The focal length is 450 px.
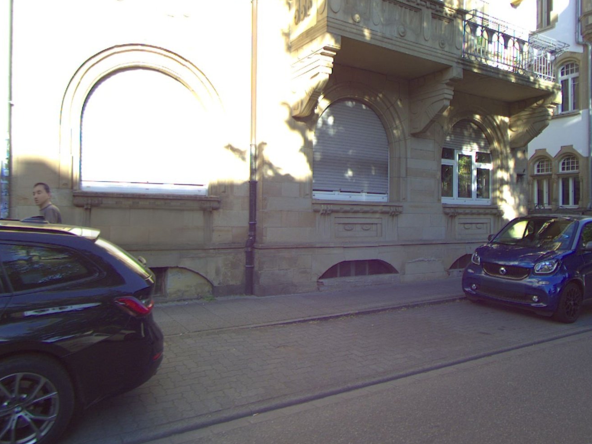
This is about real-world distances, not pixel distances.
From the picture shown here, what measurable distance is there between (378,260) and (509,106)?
18.1 ft

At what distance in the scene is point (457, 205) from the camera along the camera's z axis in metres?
10.5

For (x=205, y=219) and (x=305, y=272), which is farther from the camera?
(x=305, y=272)

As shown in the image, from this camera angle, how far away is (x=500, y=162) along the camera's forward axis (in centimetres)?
1158

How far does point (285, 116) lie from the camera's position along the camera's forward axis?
26.1ft

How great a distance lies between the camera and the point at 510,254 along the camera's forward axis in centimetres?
714

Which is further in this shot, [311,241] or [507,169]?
[507,169]

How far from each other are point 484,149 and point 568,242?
17.2ft

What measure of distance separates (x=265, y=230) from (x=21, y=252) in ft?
16.1

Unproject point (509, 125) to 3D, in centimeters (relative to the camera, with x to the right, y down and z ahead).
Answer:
(544, -237, 1151)

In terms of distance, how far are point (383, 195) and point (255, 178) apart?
10.5 ft

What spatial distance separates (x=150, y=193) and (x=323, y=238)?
328 cm

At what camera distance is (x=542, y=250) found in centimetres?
692

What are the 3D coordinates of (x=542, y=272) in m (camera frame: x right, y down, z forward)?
(3.65, 0.72, 6.77)

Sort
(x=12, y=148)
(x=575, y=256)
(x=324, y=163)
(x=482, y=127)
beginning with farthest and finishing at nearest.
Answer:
1. (x=482, y=127)
2. (x=324, y=163)
3. (x=575, y=256)
4. (x=12, y=148)

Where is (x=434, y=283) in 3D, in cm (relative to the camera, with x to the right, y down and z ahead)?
(278, 119, 913)

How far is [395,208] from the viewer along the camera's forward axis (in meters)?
9.43

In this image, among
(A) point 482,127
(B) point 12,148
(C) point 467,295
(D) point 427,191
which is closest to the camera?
(B) point 12,148

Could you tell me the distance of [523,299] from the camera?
22.5ft

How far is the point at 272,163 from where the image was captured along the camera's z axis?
7854 millimetres

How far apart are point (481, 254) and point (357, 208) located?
8.11 feet

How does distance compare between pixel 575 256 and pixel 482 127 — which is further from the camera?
pixel 482 127

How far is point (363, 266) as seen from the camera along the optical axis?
927 cm
